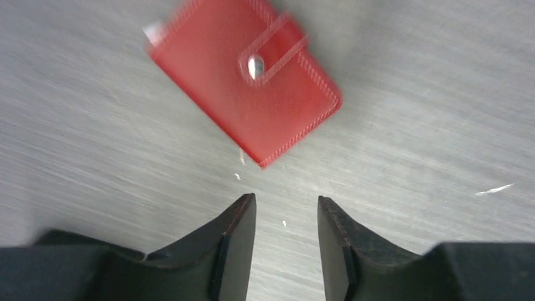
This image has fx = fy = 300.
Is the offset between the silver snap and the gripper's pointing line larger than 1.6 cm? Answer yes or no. Yes
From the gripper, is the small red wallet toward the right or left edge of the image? Left
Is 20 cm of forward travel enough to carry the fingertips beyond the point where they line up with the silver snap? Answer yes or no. Yes
